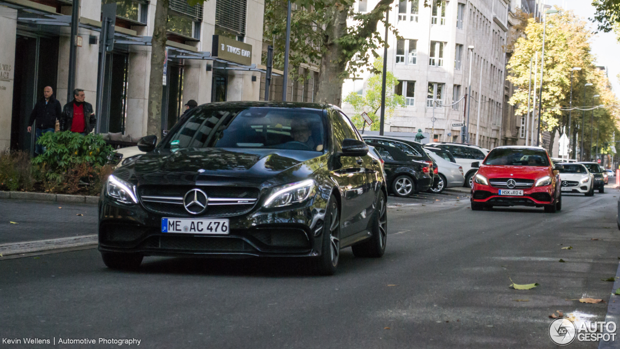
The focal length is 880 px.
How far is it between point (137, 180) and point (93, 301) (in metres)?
1.47

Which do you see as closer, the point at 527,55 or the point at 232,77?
the point at 232,77

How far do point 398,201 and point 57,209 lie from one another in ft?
39.7

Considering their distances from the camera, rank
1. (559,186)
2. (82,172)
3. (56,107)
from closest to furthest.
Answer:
(82,172), (56,107), (559,186)

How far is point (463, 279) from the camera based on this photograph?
7.92 metres

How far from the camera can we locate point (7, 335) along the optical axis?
15.7 ft

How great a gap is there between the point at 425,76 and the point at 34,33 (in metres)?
54.7

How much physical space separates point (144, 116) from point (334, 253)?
20205 mm

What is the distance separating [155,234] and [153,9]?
20674mm

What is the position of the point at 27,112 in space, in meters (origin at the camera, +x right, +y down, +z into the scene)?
(-7.30, -1.61, 22.81)

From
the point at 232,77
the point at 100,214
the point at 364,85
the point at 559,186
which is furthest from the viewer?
the point at 364,85

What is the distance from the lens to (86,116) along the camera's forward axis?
18.0 metres

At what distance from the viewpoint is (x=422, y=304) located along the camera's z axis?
6391mm

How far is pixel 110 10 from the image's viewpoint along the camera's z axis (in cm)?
1500

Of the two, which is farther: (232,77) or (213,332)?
(232,77)

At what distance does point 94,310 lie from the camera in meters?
5.62

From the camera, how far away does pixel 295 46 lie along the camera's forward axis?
31641 millimetres

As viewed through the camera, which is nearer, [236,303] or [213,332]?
[213,332]

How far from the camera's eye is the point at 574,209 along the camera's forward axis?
945 inches

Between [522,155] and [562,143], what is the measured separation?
50834 mm

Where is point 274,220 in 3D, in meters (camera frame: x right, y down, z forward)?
(-0.28, 0.37, 7.04)

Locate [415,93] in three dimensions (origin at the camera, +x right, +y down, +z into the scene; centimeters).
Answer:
(895, -682, 7456)

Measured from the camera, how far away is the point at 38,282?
22.3 feet
